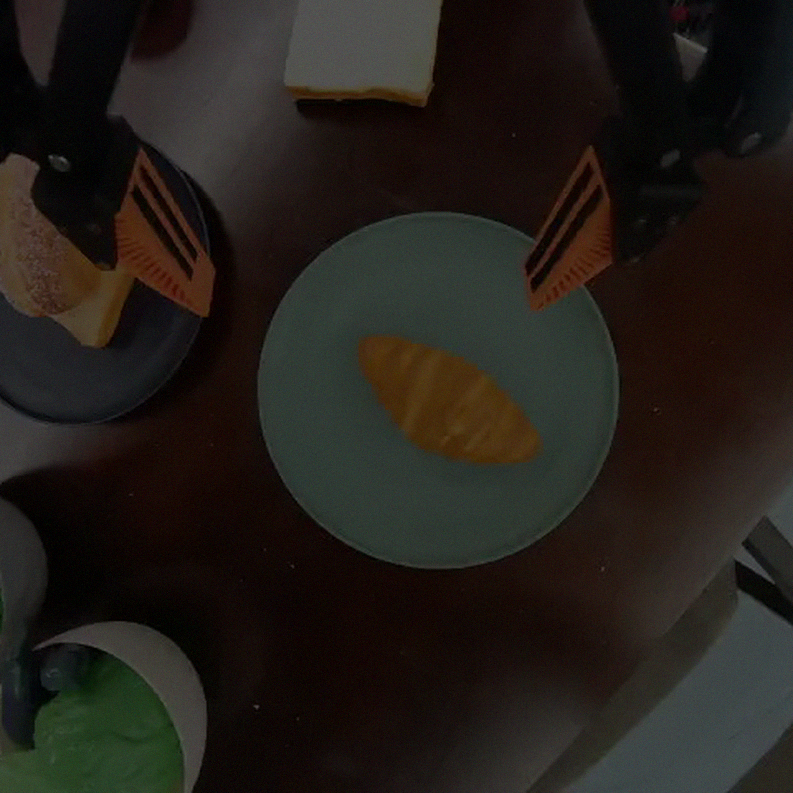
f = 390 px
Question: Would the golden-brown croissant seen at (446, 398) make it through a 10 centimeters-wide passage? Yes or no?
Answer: Yes

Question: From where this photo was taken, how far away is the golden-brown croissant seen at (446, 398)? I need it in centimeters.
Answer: 25.7

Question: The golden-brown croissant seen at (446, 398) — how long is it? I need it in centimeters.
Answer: 13.3

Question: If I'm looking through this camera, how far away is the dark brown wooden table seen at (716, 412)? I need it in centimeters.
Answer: 27.4

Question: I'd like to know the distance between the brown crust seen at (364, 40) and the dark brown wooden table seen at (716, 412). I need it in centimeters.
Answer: 37.4

